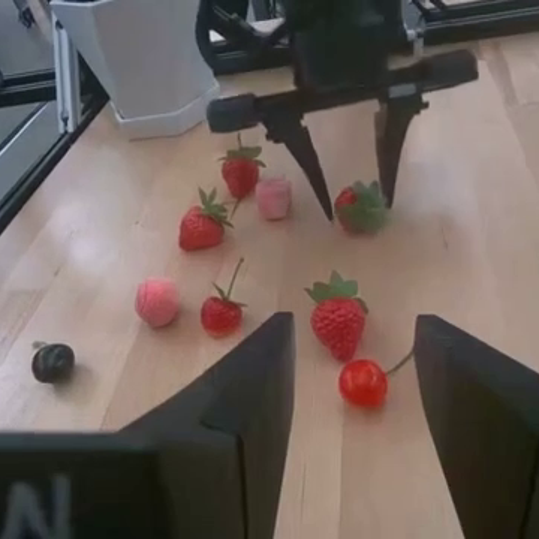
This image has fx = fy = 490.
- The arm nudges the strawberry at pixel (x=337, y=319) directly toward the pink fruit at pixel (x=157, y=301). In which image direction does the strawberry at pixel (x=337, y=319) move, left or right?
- Left.
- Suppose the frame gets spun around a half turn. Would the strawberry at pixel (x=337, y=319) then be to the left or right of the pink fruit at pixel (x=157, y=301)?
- Left.
